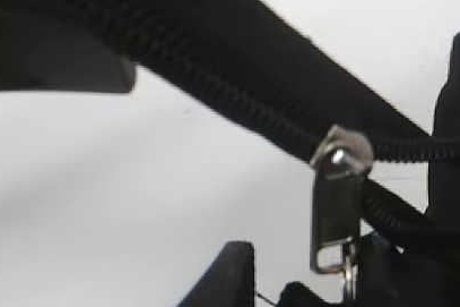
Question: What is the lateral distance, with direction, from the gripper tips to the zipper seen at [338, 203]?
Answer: 0.6 cm to the right.

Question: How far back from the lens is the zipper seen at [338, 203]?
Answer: 11.0 cm.

